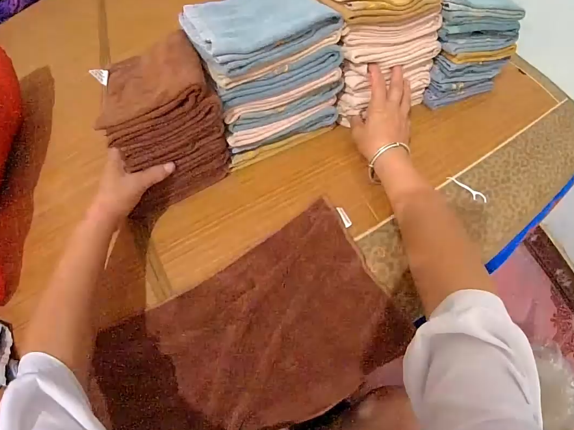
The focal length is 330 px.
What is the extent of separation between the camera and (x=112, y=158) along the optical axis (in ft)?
1.20

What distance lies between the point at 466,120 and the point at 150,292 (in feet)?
1.83

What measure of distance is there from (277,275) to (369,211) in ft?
0.48

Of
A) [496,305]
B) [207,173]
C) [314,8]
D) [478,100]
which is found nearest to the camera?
[496,305]

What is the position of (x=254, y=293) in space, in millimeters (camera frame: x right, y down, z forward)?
(-40, 93, 385)

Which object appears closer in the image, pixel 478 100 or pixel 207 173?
pixel 207 173

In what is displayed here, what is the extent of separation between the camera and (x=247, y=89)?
37.5 centimetres

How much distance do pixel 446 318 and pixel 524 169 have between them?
1.177 feet

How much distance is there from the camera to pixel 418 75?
46.5 cm

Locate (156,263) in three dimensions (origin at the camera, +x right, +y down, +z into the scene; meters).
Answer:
(-0.169, 0.064, 0.403)

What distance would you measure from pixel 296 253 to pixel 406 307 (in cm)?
15.2

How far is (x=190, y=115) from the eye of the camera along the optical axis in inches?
13.82

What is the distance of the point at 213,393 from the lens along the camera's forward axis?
0.34m

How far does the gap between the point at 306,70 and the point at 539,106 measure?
0.51 meters

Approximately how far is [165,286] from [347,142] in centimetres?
32.4

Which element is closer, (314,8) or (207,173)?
(314,8)

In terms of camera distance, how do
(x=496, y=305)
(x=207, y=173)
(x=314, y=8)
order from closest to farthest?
(x=496, y=305) < (x=314, y=8) < (x=207, y=173)

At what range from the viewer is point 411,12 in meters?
0.36

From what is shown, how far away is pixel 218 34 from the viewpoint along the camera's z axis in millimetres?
351

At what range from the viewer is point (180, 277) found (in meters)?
0.39

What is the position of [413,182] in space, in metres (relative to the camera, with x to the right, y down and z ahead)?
(0.140, -0.035, 0.349)

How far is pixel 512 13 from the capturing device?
0.37 metres

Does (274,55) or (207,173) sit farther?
(207,173)
